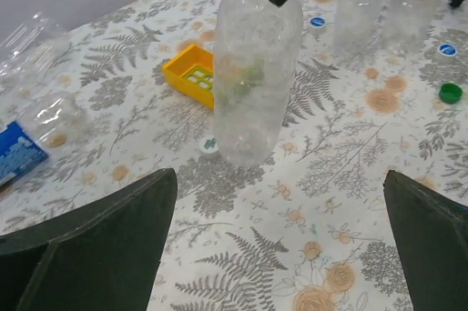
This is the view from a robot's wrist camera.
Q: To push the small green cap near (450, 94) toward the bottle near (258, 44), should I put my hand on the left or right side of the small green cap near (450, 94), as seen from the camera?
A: right
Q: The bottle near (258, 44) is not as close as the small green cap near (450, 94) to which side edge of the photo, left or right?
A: right
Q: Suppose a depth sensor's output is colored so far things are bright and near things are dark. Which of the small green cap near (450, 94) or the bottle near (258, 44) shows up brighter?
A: the small green cap
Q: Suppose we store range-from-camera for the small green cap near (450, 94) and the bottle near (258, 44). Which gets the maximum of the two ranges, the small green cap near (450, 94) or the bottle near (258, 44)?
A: the small green cap
